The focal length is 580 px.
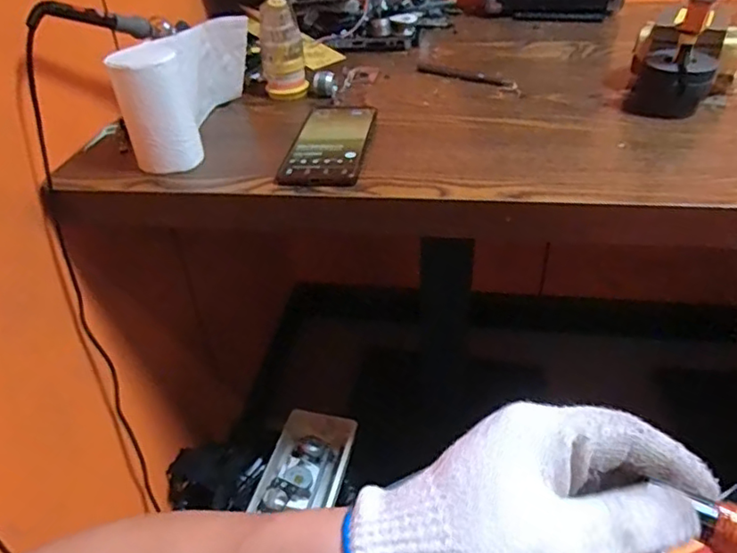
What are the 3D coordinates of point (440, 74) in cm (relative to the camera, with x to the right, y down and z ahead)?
(8.9, -24.8, 71.6)

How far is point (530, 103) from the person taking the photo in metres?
0.642

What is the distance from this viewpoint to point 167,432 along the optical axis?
0.832 m

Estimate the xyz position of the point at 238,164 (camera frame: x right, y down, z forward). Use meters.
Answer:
(-0.132, -0.113, 0.590)

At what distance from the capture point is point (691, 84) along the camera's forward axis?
0.566m

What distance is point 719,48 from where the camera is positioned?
581 millimetres

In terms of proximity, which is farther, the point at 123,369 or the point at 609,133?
the point at 123,369

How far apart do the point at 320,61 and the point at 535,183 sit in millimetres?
398

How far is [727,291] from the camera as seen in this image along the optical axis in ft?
3.878

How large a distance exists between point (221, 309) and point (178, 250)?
0.204m

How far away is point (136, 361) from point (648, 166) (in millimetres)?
629

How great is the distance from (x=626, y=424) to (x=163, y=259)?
0.627 m

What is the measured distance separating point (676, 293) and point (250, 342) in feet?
2.912

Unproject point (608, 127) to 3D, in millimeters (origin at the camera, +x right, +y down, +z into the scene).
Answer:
(238, -148, 579)

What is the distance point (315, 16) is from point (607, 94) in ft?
1.401

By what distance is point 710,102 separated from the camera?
61.6cm

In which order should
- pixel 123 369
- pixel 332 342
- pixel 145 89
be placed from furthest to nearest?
pixel 332 342 > pixel 123 369 > pixel 145 89

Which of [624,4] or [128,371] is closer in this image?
[128,371]

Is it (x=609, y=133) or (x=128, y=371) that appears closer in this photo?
(x=609, y=133)

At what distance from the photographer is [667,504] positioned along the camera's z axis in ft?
0.784

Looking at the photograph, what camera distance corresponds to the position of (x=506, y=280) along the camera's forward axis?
1.353 meters

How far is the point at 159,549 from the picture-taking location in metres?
0.306

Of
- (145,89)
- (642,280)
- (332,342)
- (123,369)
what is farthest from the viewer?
(332,342)
